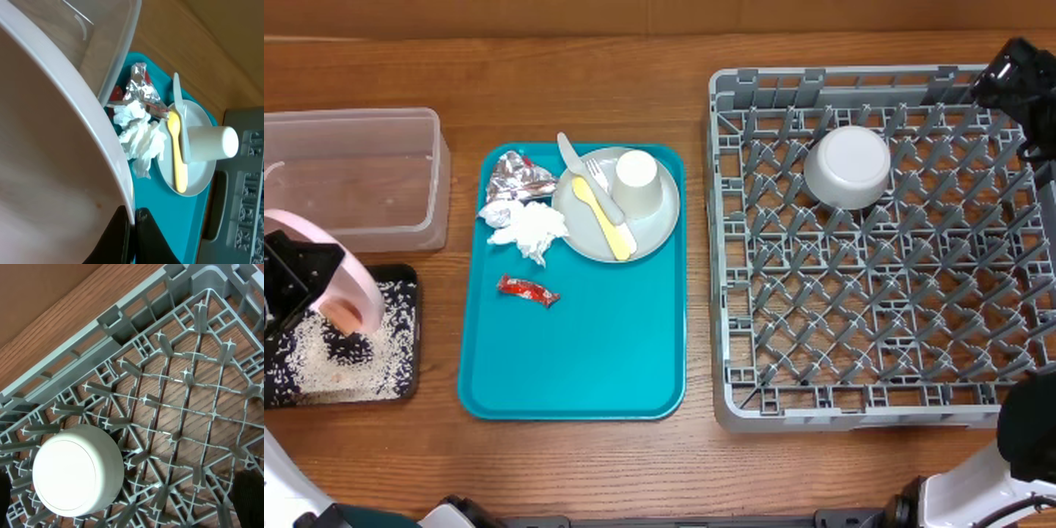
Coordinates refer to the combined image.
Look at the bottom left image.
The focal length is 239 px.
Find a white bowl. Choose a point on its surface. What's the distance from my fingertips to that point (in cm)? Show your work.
Where the fingertips would meet: pixel (120, 482), depth ≈ 9.5 cm
White bowl: pixel (78, 469), depth ≈ 27.2 cm
Ahead = object depth - fingertip depth = 27.2 - 9.5 = 17.7 cm
Right of the fingertips ≈ -4.9 cm
Down from the fingertips ≈ 5.0 cm
Distance = √(ahead² + right² + down²) = √(17.7² + (-4.9)² + 5.0²) = 19.0 cm
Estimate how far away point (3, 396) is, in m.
0.317
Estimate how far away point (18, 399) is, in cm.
34.0
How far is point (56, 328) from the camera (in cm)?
42.2
